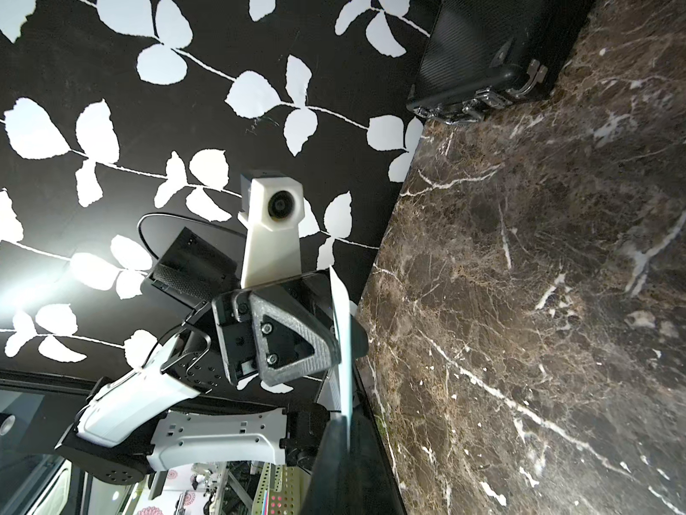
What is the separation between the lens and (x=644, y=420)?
0.614 feet

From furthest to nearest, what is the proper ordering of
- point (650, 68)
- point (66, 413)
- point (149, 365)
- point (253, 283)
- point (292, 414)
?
point (66, 413), point (292, 414), point (149, 365), point (650, 68), point (253, 283)

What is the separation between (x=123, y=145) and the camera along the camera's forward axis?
22.56 inches

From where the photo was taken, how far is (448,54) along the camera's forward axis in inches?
17.90

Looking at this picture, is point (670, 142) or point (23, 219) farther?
point (23, 219)

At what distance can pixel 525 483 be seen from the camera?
0.24 meters

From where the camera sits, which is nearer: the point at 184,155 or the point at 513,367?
the point at 513,367

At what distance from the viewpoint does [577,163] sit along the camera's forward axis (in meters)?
0.28

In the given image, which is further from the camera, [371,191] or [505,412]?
[371,191]

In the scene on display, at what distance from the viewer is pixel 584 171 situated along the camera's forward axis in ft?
0.88

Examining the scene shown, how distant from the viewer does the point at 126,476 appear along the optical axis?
375 mm

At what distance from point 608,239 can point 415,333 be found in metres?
0.27

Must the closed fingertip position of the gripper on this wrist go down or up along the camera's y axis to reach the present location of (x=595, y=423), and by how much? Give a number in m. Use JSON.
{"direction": "down", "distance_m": 0.062}

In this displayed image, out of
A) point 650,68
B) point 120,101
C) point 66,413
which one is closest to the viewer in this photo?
point 650,68

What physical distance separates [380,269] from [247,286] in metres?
0.46

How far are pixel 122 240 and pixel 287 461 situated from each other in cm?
54.0

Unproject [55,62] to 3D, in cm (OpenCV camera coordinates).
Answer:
(-50.6, -31.9, 51.9)

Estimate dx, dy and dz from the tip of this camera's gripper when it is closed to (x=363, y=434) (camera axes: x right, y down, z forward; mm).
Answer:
(5, -6, -13)

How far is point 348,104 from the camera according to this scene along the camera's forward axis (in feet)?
2.05

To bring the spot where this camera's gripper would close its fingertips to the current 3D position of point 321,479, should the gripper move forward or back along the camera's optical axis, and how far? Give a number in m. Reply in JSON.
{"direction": "back", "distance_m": 0.028}

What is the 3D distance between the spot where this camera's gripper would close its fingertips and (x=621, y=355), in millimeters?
233

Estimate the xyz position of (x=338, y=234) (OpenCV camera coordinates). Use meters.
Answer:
(-0.012, -0.051, 0.706)

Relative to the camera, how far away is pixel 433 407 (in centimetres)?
37.4

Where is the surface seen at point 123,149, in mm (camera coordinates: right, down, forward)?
(-433, -197, 575)

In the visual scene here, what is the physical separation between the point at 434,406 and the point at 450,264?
0.18 meters

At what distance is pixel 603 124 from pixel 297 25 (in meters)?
0.54

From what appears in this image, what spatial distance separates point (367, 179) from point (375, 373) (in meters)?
0.40
